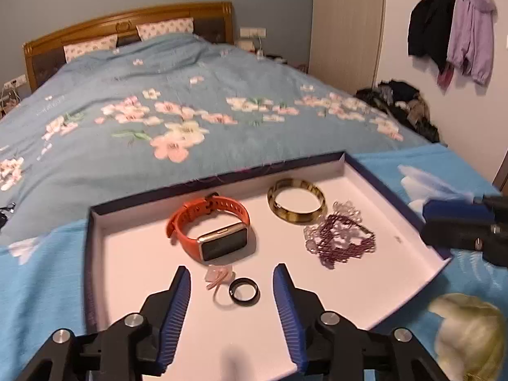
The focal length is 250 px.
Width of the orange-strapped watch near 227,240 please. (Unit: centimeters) 6.7 centimeters
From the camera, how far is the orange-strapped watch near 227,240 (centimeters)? 20.2 centimeters
